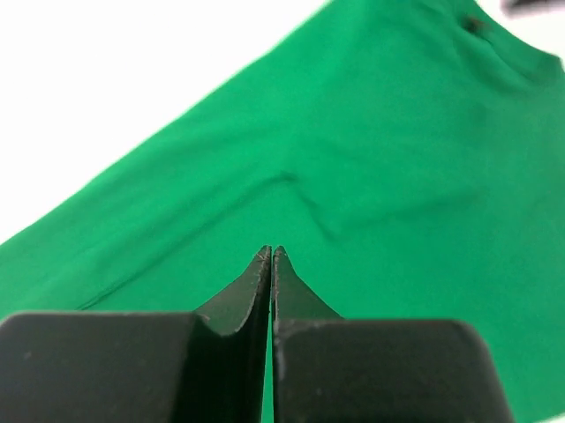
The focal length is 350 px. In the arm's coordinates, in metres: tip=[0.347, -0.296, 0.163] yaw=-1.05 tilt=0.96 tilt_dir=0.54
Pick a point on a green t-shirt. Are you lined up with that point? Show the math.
Green t-shirt: at (389, 147)
Spot straight below the gripper: (278, 263)
Error right in the image ≈ 0.098 m
Error up in the image ≈ 0.102 m
Image right, in the arm's axes = (cos(yaw), sin(yaw)) = (cos(-1.05), sin(-1.05)) = (0.498, -0.867)
Image up, in the arm's axes = (-sin(yaw), cos(yaw)) = (0.867, 0.498)
Move = error right × image right + error up × image up = 0.098 × (0.498, -0.867) + 0.102 × (0.867, 0.498) = (0.137, -0.034) m
New position = tip + move = (0.347, -0.296) + (0.137, -0.034) = (0.484, -0.330) m
Distance to move = √(0.137² + (-0.034)²) = 0.141 m
Lined up (within 0.02 m)? 0.141 ≥ 0.02, so no
